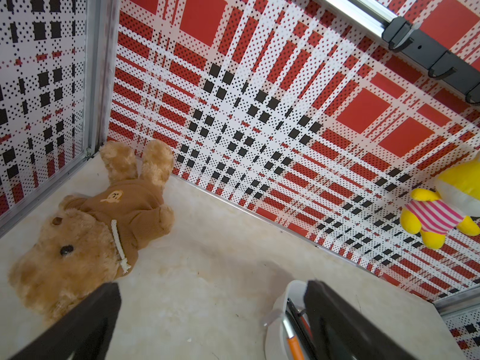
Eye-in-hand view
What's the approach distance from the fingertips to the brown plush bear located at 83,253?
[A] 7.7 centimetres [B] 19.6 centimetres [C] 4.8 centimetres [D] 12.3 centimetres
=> [D] 12.3 centimetres
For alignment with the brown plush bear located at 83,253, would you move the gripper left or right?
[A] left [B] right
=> [A] left
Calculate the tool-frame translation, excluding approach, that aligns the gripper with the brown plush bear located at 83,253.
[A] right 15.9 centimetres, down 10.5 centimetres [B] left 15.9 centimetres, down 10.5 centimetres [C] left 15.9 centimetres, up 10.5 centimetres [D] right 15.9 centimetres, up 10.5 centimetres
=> [B] left 15.9 centimetres, down 10.5 centimetres
